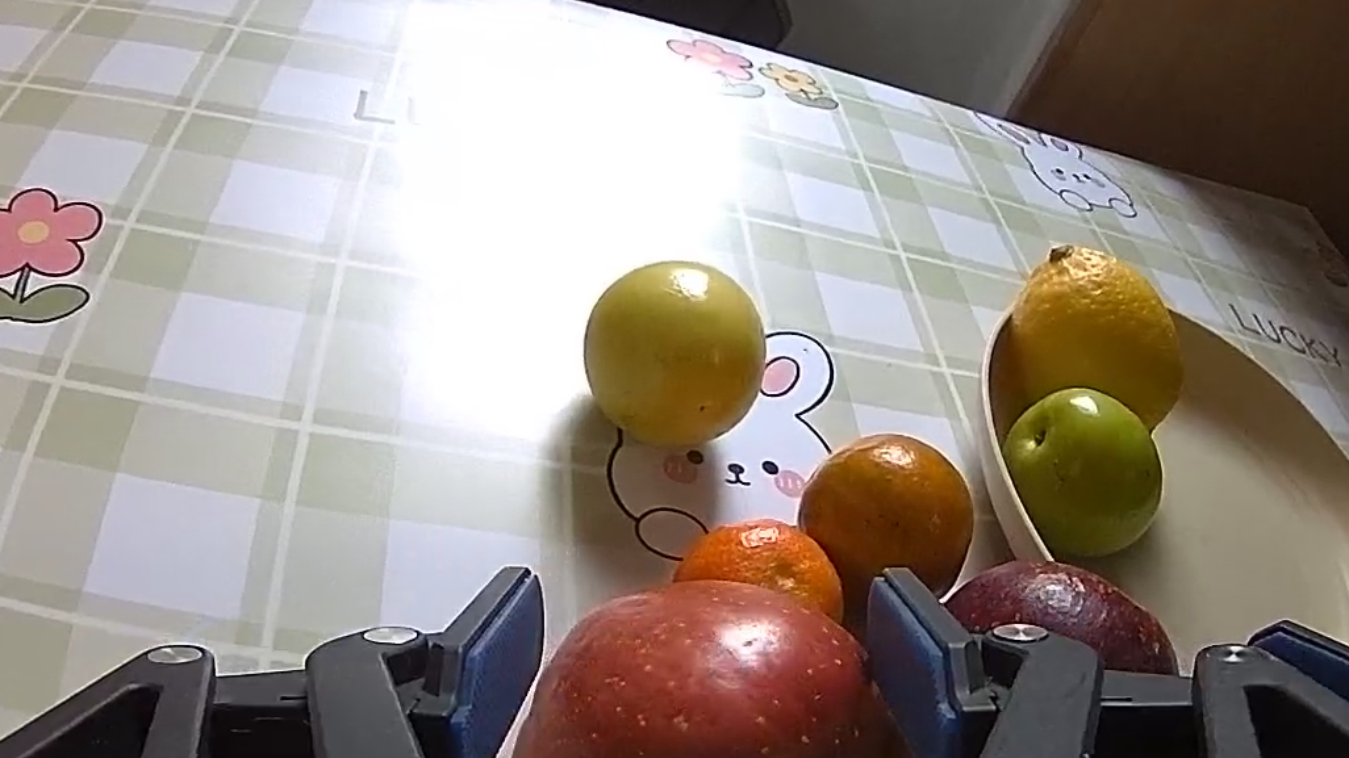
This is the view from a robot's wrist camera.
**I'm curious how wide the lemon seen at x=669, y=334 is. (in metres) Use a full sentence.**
The lemon seen at x=669, y=334 is roughly 0.044 m across.

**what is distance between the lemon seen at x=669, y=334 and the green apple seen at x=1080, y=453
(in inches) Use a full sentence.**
From the lemon seen at x=669, y=334 to the green apple seen at x=1080, y=453 it is 4.5 in.

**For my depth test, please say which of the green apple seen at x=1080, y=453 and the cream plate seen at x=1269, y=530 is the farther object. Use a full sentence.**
In this photo, of the green apple seen at x=1080, y=453 and the cream plate seen at x=1269, y=530, the more distant one is the cream plate.

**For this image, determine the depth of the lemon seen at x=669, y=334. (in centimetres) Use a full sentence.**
Along the camera's viewing axis, the lemon seen at x=669, y=334 is 22.9 cm out.

